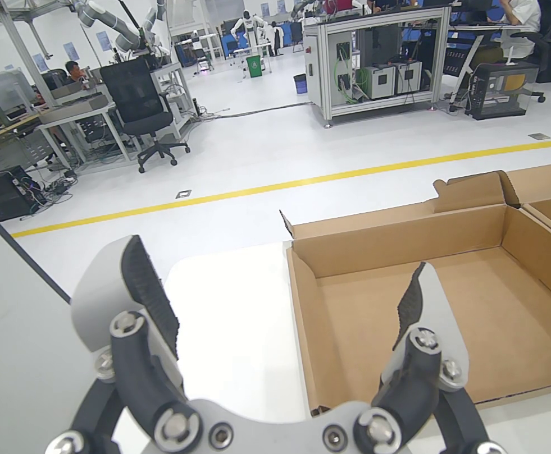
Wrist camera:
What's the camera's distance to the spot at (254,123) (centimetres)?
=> approx. 357.6 centimetres
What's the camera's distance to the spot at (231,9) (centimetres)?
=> approx. 601.4 centimetres
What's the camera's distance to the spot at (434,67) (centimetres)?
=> approx. 278.5 centimetres
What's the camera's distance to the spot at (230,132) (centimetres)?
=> approx. 349.7 centimetres
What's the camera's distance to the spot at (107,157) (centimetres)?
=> approx. 351.9 centimetres
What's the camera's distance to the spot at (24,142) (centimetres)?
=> approx. 303.5 centimetres
